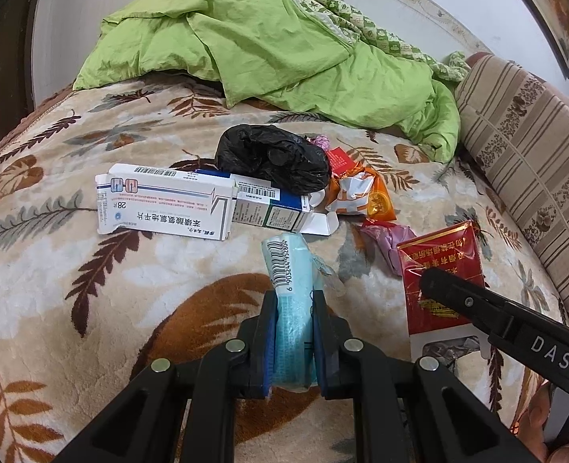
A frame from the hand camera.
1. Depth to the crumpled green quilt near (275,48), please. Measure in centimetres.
Around 40.5 centimetres.
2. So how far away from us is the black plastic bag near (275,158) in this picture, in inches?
7.9 inches.
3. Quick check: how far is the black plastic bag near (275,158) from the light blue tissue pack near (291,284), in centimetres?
12.7 centimetres or so.
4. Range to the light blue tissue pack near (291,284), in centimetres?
I'd say 10.5 centimetres.
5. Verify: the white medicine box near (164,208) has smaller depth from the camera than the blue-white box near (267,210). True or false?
true
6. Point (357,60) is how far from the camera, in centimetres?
50.4 centimetres, roughly.
